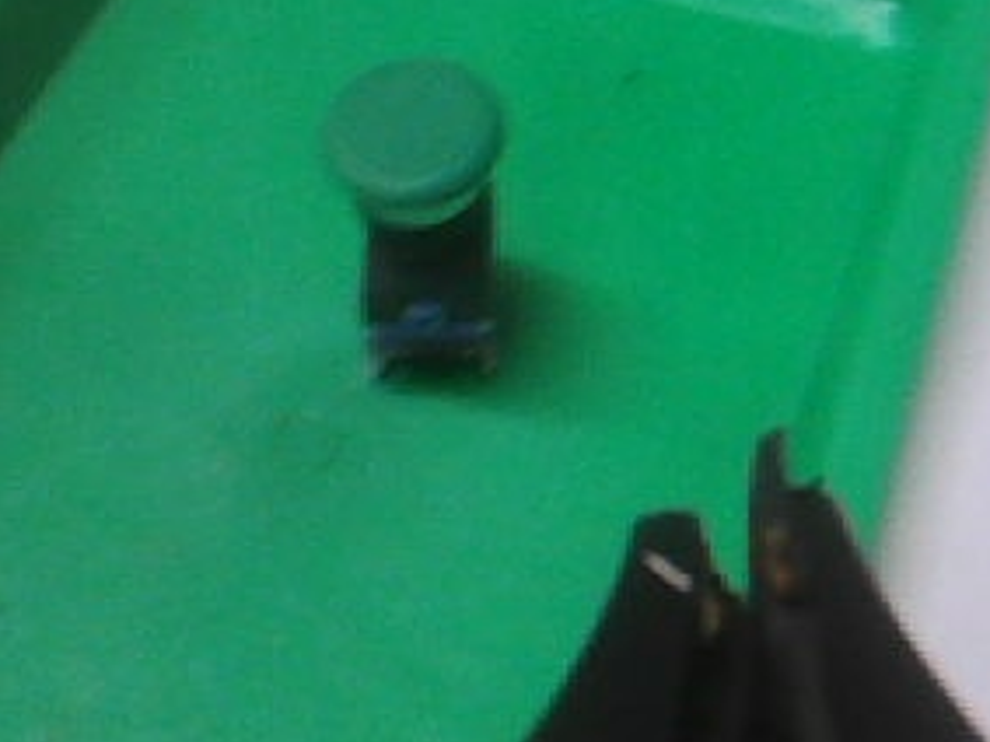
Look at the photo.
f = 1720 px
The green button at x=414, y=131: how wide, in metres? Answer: roughly 0.035m
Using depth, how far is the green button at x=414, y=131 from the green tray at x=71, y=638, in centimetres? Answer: roughly 12.9cm
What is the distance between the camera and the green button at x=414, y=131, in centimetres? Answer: roughly 35.6cm
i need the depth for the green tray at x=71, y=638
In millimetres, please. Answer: roughly 363mm
